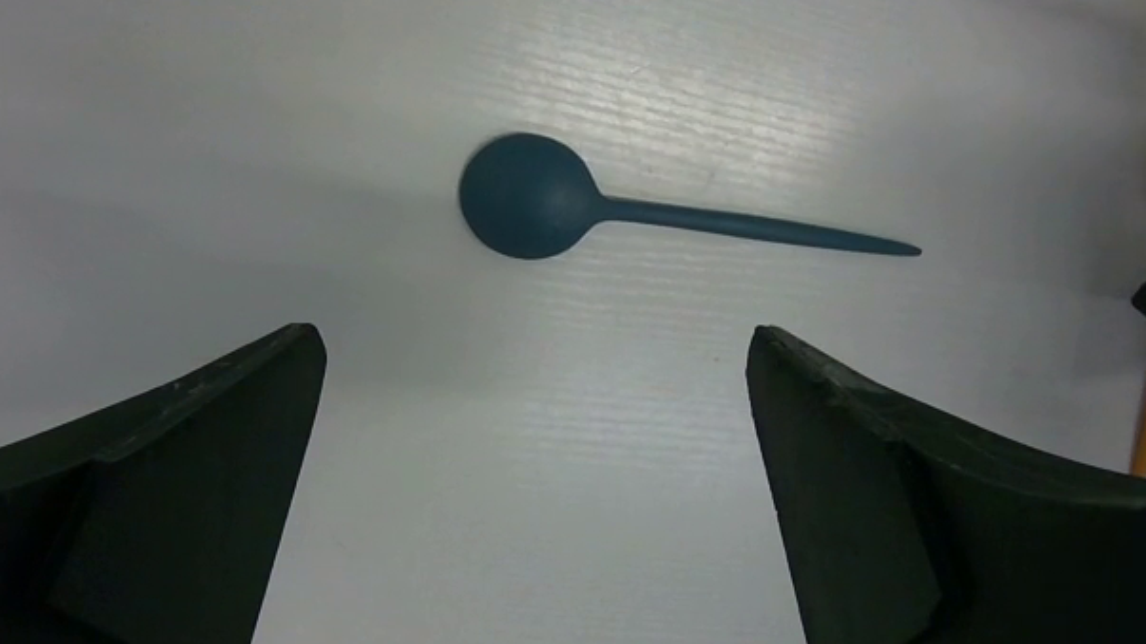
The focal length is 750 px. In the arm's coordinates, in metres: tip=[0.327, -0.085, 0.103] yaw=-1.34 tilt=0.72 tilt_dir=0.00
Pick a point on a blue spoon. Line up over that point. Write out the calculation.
Blue spoon: at (531, 200)
Spot straight below the gripper: (482, 250)
Error right in the picture ≈ 0.016 m
Error up in the picture ≈ 0.017 m
Picture right, in the arm's axes = (cos(yaw), sin(yaw)) = (cos(-1.34), sin(-1.34)) = (0.229, -0.973)
Picture up, in the arm's axes = (-sin(yaw), cos(yaw)) = (0.973, 0.229)
Move = error right × picture right + error up × picture up = 0.016 × (0.229, -0.973) + 0.017 × (0.973, 0.229) = (0.020, -0.012) m
New position = tip + move = (0.327, -0.085) + (0.020, -0.012) = (0.347, -0.097) m
Length of the move = √(0.020² + (-0.012)²) = 0.023 m
Lined up before the move (within 0.02 m)? 0.023 ≥ 0.02, so no
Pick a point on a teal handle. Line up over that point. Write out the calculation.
Teal handle: at (620, 209)
Spot straight below the gripper: (482, 250)
Error right in the picture ≈ 0.048 m
Error up in the picture ≈ 0.012 m
Picture right, in the arm's axes = (cos(yaw), sin(yaw)) = (cos(-1.34), sin(-1.34)) = (0.229, -0.973)
Picture up, in the arm's axes = (-sin(yaw), cos(yaw)) = (0.973, 0.229)
Move = error right × picture right + error up × picture up = 0.048 × (0.229, -0.973) + 0.012 × (0.973, 0.229) = (0.023, -0.044) m
New position = tip + move = (0.327, -0.085) + (0.023, -0.044) = (0.350, -0.129) m
Length of the move = √(0.023² + (-0.044)²) = 0.050 m
Lined up before the move (within 0.02 m)? 0.050 ≥ 0.02, so no
